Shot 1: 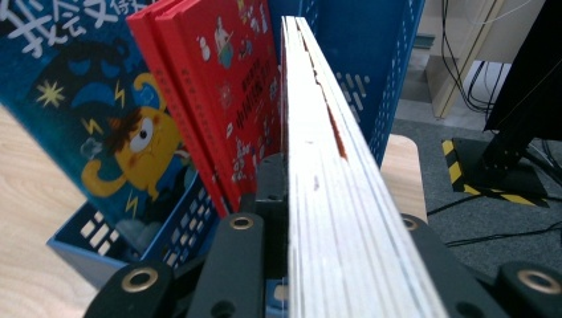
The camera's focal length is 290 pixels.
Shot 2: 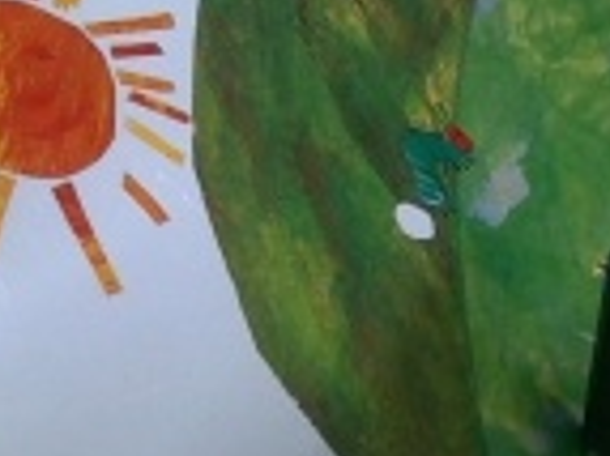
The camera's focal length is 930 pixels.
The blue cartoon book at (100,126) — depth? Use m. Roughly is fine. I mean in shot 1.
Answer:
around 0.23 metres
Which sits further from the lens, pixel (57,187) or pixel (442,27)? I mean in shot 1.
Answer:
pixel (442,27)
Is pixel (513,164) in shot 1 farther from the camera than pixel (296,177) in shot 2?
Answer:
yep
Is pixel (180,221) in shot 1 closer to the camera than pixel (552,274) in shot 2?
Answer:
nope
